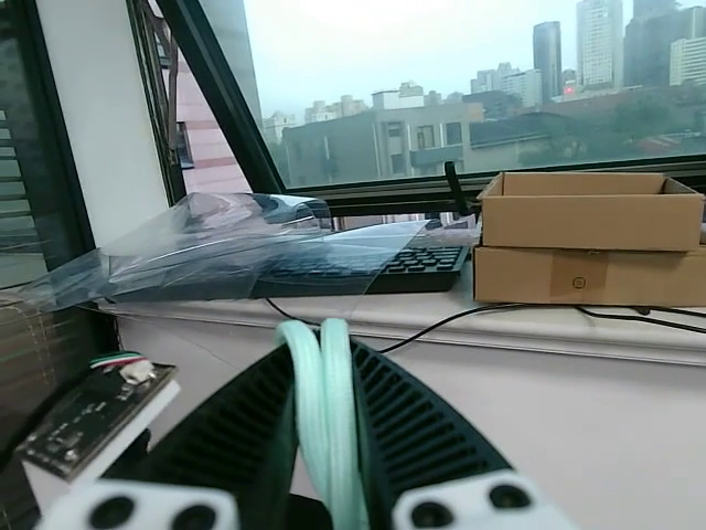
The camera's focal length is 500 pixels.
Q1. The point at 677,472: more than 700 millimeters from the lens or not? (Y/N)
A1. N

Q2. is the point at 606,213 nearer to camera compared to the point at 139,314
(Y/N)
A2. Y

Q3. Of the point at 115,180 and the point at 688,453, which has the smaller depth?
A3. Going with the point at 688,453.

